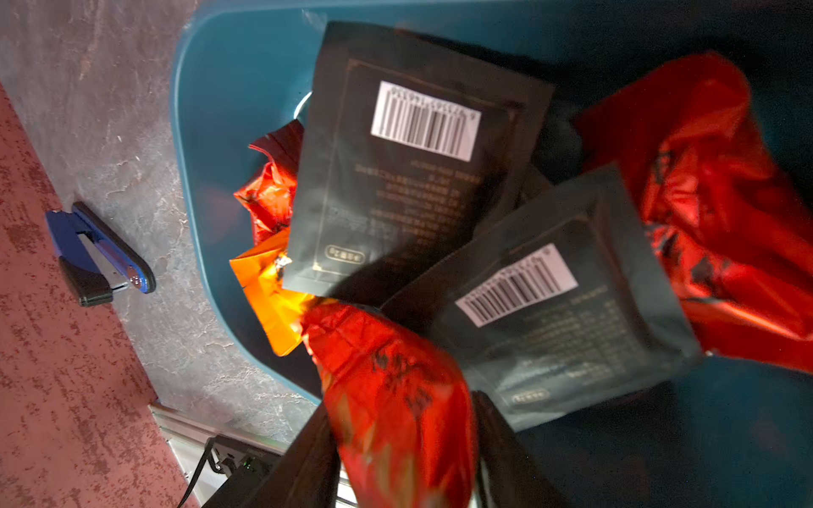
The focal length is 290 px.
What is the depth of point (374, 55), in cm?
9.7
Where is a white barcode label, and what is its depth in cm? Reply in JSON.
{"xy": [419, 120], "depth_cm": 10.2}
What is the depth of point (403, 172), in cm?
10.7
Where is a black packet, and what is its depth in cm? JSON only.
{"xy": [551, 309], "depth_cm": 9.6}
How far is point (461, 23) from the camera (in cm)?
8.6
